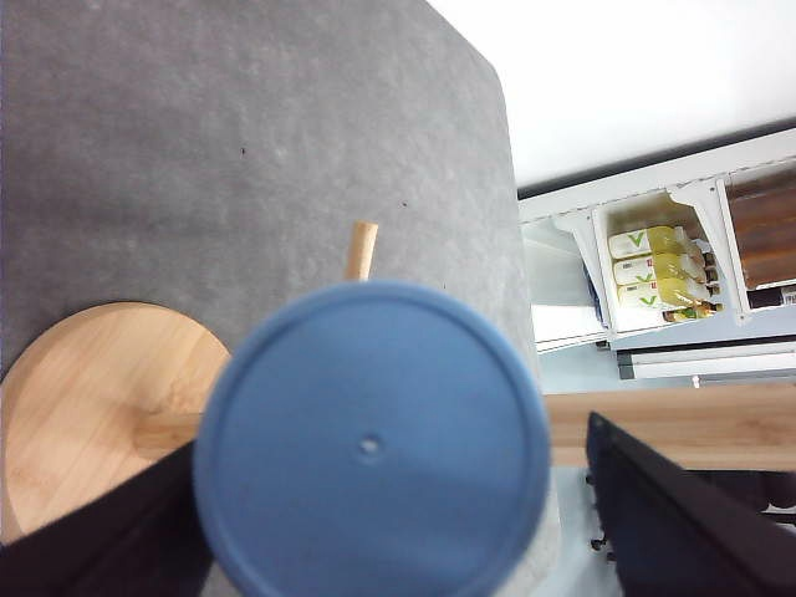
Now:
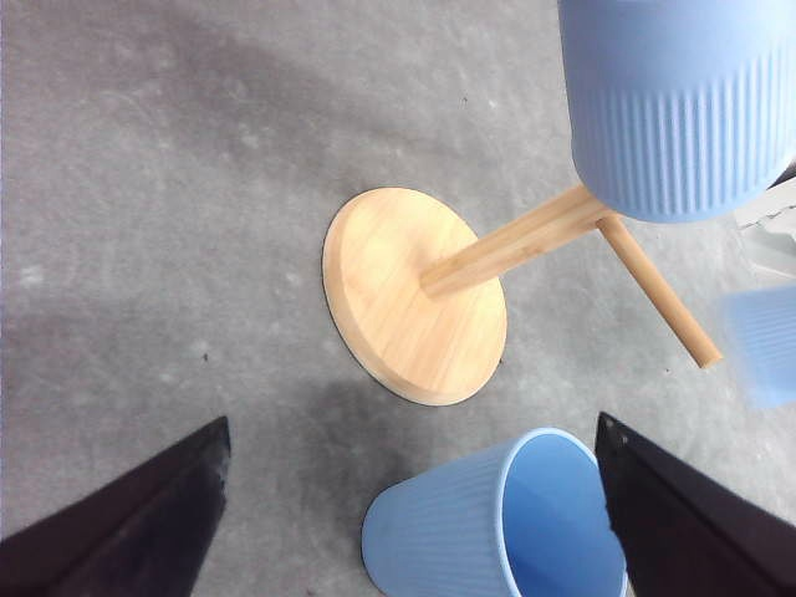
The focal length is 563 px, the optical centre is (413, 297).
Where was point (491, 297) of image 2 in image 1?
hidden
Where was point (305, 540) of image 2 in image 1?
out of view
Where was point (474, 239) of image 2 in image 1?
[221, 357]
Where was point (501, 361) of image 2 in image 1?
hidden
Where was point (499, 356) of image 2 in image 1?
hidden
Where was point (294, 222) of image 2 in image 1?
out of view
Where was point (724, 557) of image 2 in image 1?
on the gripper
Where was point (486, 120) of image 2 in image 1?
[269, 176]
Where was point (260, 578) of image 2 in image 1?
out of view
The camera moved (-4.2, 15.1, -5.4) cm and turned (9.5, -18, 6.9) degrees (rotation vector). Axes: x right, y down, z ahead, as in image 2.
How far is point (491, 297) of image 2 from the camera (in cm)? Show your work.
In image 1: hidden, so can't triangulate
Depth ≈ 41.5 cm
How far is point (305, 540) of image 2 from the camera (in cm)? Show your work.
In image 1: out of view, so can't triangulate
Depth ≈ 27.6 cm
